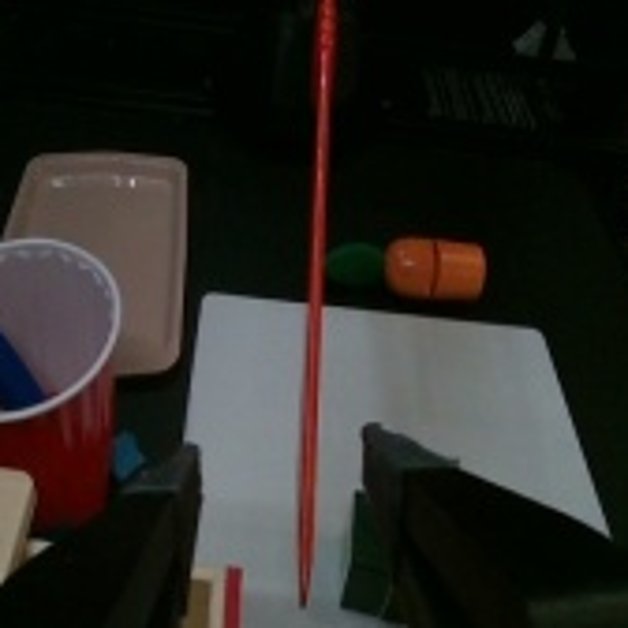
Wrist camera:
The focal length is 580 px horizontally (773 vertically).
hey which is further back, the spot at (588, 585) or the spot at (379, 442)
spot at (379, 442)

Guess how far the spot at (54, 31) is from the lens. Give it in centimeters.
77.4

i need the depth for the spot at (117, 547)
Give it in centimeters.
9.0

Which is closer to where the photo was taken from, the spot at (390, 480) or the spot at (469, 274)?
spot at (390, 480)

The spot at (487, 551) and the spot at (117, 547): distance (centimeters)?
5.8

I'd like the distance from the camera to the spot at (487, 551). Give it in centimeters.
8.5

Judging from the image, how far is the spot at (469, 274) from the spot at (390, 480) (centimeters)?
44.2

